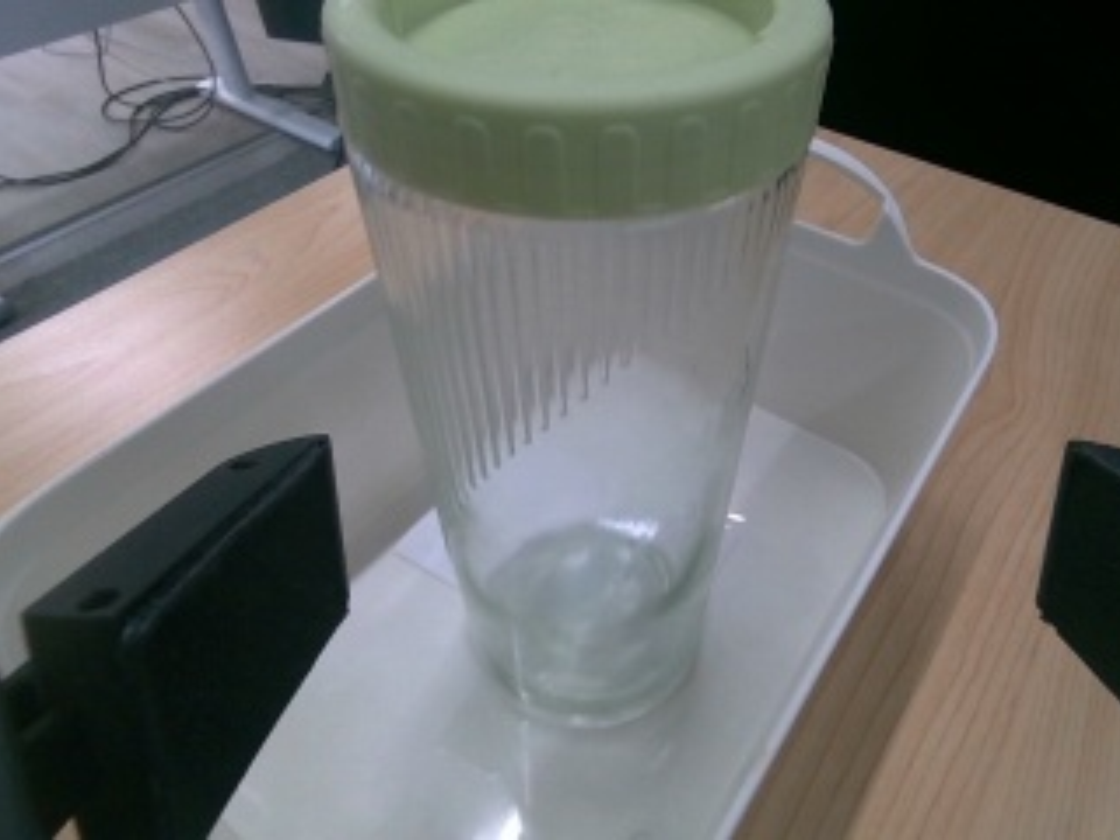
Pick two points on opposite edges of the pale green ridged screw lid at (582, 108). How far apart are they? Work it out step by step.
Actual span ~ 7.0 cm
Edges: (341, 108), (817, 108)
Span in pixels = 817 - 341 = 476 px
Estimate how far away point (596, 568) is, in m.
0.17
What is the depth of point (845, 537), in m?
0.29
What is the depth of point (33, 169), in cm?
167.0
